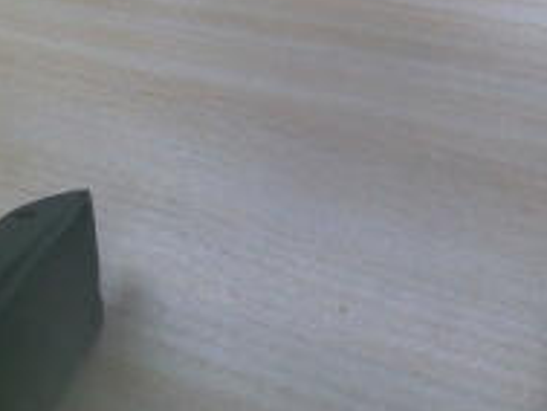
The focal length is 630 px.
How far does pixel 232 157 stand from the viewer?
11.6 cm

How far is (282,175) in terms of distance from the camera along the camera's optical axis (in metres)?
0.114

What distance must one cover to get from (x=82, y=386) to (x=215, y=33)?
7.2cm

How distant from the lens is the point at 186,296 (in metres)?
0.105

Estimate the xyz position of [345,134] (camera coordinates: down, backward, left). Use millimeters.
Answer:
(-13, -117, -14)

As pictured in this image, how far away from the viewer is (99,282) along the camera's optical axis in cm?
10.0

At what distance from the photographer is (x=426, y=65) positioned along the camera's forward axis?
0.405 feet

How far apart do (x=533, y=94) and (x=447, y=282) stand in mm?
44

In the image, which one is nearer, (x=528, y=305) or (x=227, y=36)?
(x=528, y=305)

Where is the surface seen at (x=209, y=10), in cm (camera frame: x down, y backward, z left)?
(-4.1, -13.3, 1.3)

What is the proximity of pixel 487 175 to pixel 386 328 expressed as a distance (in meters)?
0.034

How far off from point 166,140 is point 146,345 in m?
0.038

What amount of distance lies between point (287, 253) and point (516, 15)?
0.071 meters

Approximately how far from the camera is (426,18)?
0.129 meters

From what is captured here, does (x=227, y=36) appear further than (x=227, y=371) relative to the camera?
Yes

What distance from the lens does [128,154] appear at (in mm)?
117

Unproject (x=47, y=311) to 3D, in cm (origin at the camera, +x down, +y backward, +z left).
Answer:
(1.2, -7.6, 2.6)

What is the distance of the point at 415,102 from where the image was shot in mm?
119

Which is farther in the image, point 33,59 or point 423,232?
point 33,59

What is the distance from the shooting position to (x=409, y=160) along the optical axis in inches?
4.48

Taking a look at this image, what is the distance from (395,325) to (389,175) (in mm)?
28
